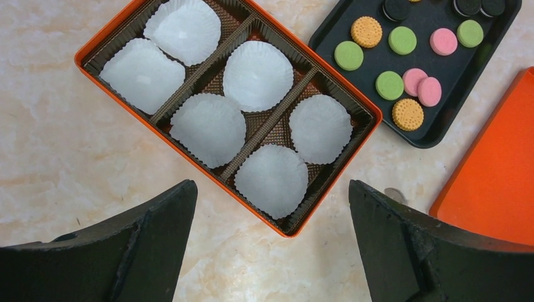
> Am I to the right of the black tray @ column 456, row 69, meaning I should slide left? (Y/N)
N.
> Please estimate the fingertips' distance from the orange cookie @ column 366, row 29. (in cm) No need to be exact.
Close to 36 cm.
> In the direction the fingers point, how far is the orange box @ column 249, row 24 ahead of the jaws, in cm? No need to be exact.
I'd say 27 cm.
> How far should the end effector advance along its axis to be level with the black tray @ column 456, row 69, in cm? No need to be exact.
Around 30 cm to go.
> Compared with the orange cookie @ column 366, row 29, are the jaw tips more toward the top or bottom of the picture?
The jaw tips are nearer the bottom of the picture than the orange cookie @ column 366, row 29.
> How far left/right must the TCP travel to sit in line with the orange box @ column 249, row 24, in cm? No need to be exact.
Estimate: 3 cm to the left.
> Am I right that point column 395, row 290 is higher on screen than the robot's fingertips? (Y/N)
N.
